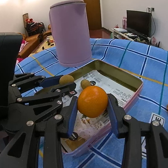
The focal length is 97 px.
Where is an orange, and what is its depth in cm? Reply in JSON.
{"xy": [92, 101], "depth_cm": 10.2}
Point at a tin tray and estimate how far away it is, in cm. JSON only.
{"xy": [130, 75], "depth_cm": 20.9}
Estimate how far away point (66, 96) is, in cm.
22.7
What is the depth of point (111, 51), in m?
0.35
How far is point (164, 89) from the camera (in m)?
0.21
